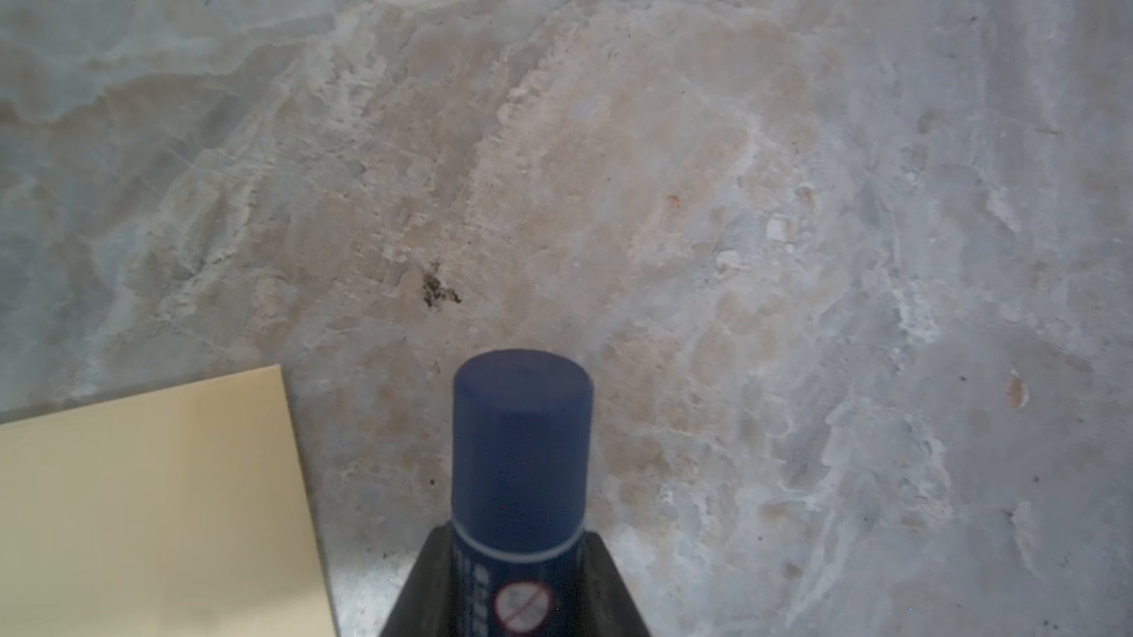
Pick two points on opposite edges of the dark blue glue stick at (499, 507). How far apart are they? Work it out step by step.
Real span ≈ 2.2 cm
Opposite edges: (452, 507), (583, 509)
Span in pixels = √((583 - 452)² + (509 - 507)²) = 131 px
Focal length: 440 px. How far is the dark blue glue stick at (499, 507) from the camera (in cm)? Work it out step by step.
Depth = focal length · real span / span in pixels = 440 · 2.2 / 131 = 7.4 cm
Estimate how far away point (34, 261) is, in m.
0.095
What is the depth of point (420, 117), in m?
0.106
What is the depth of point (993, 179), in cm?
13.0
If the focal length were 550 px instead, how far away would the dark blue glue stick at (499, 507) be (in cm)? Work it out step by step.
Depth = focal length · real span / span in pixels = 550 · 2.2 / 131 = 9.2 cm
